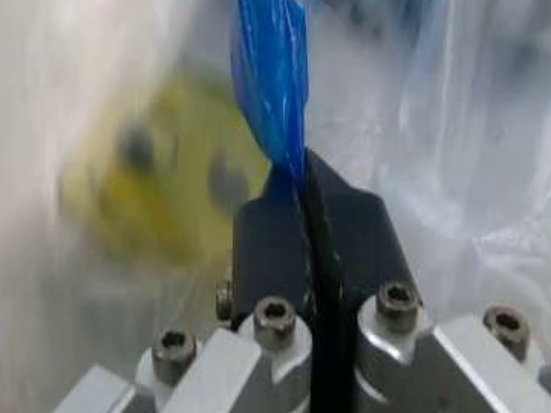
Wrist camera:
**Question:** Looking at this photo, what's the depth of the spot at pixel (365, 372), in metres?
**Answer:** Roughly 0.090 metres.

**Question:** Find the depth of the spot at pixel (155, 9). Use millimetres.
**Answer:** Depth: 186 millimetres.

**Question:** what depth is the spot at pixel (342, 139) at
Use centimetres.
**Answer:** That's 18.2 centimetres.

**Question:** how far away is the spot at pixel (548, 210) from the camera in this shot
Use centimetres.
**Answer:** Approximately 16.1 centimetres.

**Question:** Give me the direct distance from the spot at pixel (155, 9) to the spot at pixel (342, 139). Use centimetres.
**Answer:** Around 8.0 centimetres, point to point.

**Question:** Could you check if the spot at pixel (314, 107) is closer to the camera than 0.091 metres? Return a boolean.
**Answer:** False

